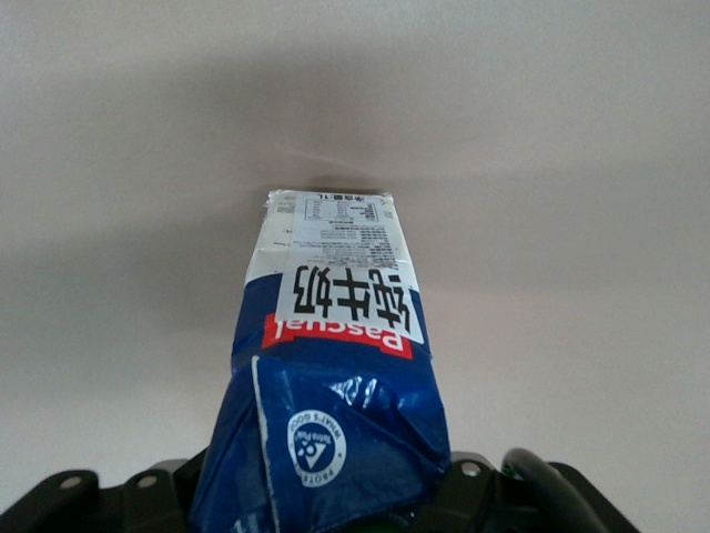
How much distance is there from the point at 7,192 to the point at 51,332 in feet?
0.390

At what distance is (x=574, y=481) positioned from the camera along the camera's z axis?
0.102 m

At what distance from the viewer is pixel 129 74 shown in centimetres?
24.8

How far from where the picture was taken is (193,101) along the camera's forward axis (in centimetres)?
25.5

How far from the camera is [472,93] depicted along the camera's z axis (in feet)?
0.836

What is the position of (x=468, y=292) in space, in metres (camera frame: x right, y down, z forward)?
(0.084, 0.018, 0.326)

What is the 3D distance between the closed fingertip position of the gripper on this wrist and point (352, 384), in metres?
0.060

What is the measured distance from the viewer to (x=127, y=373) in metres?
0.365

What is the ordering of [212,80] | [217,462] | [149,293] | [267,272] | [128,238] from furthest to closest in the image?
[149,293] > [128,238] > [212,80] > [267,272] > [217,462]

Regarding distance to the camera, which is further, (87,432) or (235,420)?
(87,432)

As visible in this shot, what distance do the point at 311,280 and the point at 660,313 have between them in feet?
1.041

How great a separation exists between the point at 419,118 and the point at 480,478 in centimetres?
21.2

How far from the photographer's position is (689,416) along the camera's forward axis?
39.9 cm

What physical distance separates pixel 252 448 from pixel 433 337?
10.21 inches

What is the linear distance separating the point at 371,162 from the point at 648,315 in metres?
0.255

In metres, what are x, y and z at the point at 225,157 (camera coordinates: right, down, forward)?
(-0.084, -0.071, 0.272)

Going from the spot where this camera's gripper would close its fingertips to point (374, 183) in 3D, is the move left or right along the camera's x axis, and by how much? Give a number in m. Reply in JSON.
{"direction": "right", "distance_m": 0.022}

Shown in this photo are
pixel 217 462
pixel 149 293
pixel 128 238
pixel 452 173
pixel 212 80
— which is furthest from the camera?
pixel 149 293

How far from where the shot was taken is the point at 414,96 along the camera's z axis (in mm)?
255

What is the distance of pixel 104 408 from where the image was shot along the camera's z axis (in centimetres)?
38.6

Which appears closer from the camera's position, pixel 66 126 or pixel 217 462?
pixel 217 462

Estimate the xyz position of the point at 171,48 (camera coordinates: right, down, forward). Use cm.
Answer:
(-10.5, -12.4, 24.1)

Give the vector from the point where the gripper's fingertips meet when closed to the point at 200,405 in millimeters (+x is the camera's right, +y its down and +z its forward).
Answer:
(-131, 64, 222)

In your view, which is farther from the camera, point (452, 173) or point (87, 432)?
point (87, 432)

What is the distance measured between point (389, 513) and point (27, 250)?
1.073 ft

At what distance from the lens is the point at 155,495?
3.89 inches

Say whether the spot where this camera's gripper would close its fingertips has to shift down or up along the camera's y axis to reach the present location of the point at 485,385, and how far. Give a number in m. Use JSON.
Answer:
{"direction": "down", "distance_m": 0.043}
